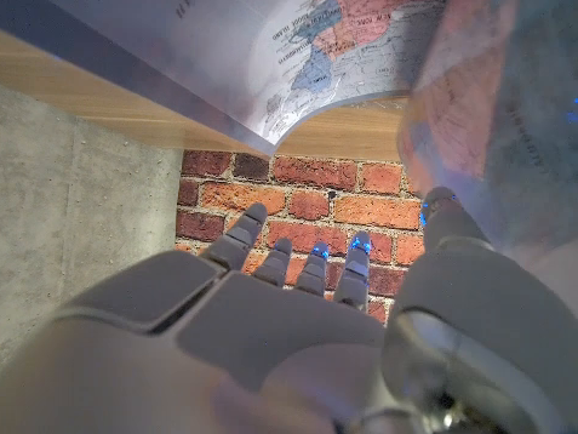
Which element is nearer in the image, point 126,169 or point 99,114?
point 99,114

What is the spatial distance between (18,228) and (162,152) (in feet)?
0.996

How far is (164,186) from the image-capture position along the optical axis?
70.4cm

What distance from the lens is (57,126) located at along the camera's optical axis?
0.515 metres

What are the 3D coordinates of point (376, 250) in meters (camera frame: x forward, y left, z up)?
(0.567, -0.194, -0.068)

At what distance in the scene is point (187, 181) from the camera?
2.246 ft

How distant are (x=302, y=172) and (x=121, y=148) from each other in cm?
37.7

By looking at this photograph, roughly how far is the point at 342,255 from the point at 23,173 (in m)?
0.543

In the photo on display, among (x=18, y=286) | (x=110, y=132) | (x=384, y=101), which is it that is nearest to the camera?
(x=384, y=101)

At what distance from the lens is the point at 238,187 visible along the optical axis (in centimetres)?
65.5

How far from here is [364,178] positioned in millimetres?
581

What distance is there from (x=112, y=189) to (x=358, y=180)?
51.2 cm

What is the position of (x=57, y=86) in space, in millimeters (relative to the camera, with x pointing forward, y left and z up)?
(420, 303, 160)

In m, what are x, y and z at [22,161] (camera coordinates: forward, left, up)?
(0.476, 0.392, 0.075)

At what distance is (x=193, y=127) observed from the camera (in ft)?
1.707

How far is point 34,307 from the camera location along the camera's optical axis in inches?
19.80

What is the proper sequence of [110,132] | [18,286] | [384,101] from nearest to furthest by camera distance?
[384,101] < [18,286] < [110,132]

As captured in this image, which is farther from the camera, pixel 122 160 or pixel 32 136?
pixel 122 160

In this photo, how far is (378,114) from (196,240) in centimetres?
49.4

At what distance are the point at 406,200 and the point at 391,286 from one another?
17.6 centimetres

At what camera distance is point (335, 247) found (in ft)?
1.944

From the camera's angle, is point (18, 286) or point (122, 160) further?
point (122, 160)

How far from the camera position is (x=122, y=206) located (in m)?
0.645
